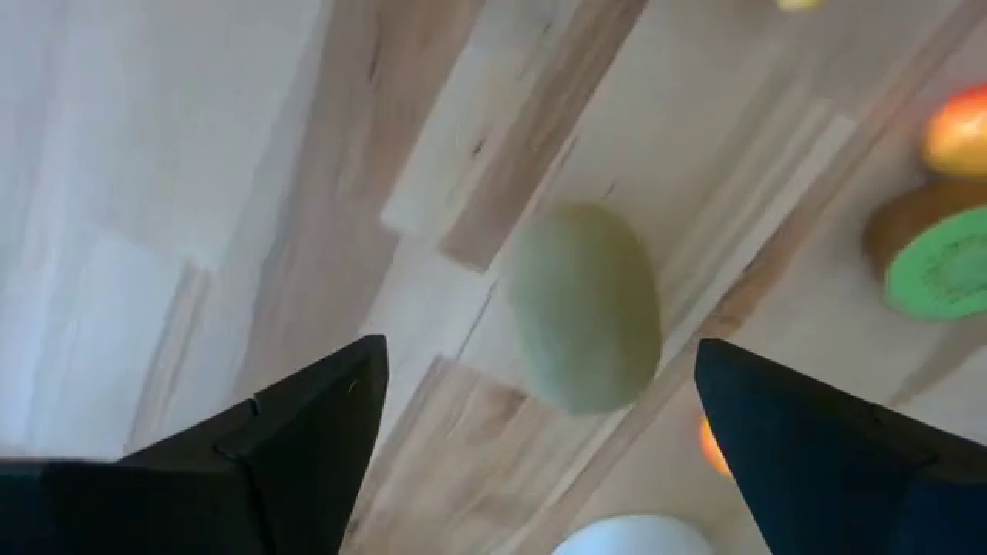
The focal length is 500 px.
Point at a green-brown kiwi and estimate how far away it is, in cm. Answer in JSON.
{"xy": [586, 309], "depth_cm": 15.1}
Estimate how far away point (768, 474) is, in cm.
8.2
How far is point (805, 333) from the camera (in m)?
0.209
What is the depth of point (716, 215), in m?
0.186
